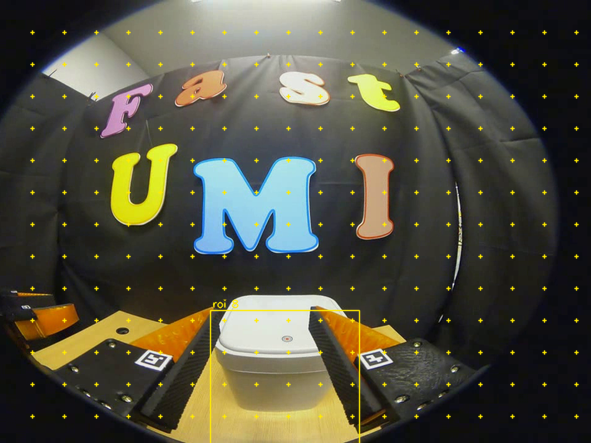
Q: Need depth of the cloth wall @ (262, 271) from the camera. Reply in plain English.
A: The distance from the camera to the cloth wall @ (262, 271) comes out to 521 millimetres.
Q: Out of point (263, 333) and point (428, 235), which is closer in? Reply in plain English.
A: Weighing point (263, 333) against point (428, 235) for camera distance, the nearer is point (263, 333).
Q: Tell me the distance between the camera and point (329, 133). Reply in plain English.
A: In this image, the depth of point (329, 133) is roughly 546 millimetres.
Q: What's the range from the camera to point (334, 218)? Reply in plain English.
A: The estimated depth of point (334, 218) from the camera is 543 millimetres.
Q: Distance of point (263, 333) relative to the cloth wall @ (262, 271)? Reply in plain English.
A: A straight line from the cloth wall @ (262, 271) to point (263, 333) would be 286 millimetres long.
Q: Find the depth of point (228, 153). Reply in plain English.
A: Point (228, 153) is at a depth of 502 millimetres.
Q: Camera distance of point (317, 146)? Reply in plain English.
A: Point (317, 146) has a depth from the camera of 538 millimetres.
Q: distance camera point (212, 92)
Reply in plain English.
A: The z-distance from the camera to point (212, 92) is 514 millimetres.
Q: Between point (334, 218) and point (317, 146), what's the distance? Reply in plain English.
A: Point (334, 218) and point (317, 146) sit about 239 millimetres from each other.
